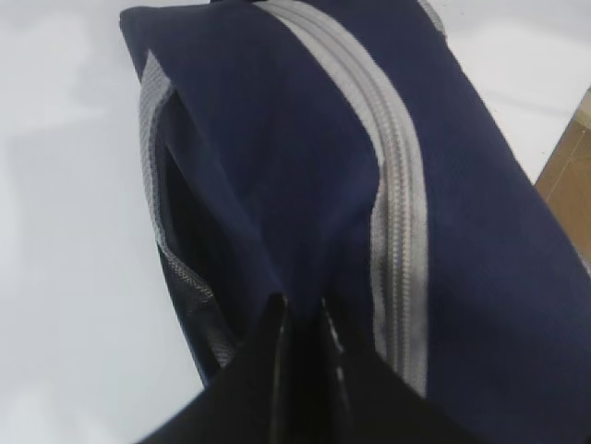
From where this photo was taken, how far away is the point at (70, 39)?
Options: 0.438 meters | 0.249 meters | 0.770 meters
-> 0.438 meters
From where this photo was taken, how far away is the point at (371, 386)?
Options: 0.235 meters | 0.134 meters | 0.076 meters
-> 0.076 meters
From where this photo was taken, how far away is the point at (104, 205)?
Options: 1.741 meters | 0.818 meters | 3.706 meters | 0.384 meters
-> 0.384 meters
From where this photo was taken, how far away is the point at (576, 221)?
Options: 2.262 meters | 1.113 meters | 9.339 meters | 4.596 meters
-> 1.113 meters
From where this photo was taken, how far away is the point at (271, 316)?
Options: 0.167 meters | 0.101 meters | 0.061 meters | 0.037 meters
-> 0.101 meters
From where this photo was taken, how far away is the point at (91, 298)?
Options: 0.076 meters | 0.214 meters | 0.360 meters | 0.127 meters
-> 0.360 meters
